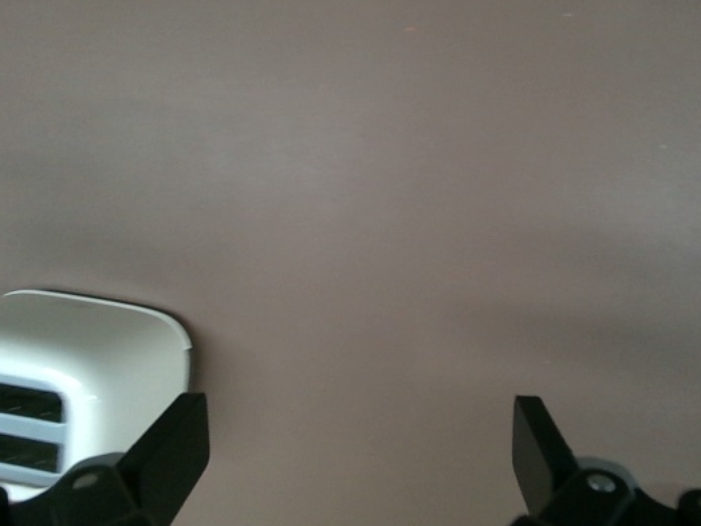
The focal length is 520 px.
Distance from the jaw tips to the white slotted appliance at pixel (39, 364) along the approach axis? No need to be exact.
24 centimetres.
From the wrist camera, does the white slotted appliance at pixel (39, 364) show up left or right of the gripper?
Left.
